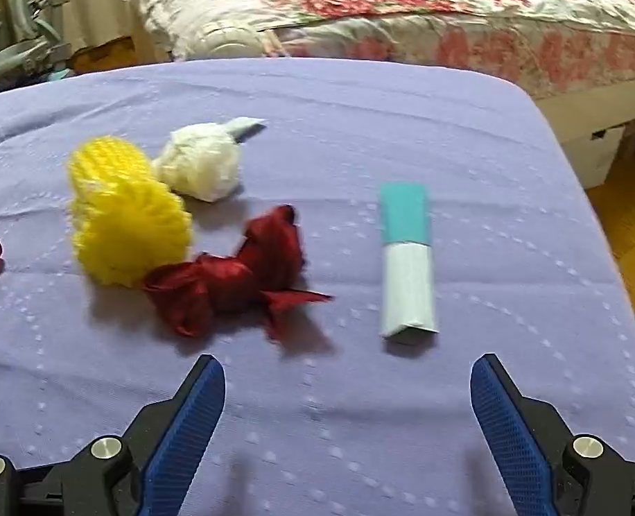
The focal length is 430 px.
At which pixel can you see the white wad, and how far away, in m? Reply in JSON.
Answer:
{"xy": [202, 161], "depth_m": 0.197}

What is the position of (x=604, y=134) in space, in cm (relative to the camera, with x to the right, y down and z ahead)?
(86.2, -37.4, 104.3)

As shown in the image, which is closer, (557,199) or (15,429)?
(15,429)

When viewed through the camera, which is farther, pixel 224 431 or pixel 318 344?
pixel 318 344

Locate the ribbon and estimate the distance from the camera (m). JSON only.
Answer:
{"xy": [237, 279], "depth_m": 0.159}

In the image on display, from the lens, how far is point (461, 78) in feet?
1.06

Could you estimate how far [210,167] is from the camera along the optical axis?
0.20 metres

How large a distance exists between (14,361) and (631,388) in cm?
26.1

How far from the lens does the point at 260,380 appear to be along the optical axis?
5.85 inches

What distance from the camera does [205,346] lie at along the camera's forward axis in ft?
0.52

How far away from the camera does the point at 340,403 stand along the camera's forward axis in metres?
0.14

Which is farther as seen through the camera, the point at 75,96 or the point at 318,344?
the point at 75,96

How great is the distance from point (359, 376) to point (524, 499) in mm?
84

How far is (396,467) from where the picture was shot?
123 millimetres

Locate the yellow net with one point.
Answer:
(126, 216)

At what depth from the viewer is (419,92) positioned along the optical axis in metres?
0.30

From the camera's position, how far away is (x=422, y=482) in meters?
0.12

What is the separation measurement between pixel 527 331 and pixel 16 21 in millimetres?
2272

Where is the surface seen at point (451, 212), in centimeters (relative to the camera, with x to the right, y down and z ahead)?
(6.6, -2.3, 20.4)

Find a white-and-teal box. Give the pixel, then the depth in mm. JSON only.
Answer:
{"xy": [407, 265], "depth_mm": 171}

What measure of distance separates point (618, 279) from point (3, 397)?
285mm
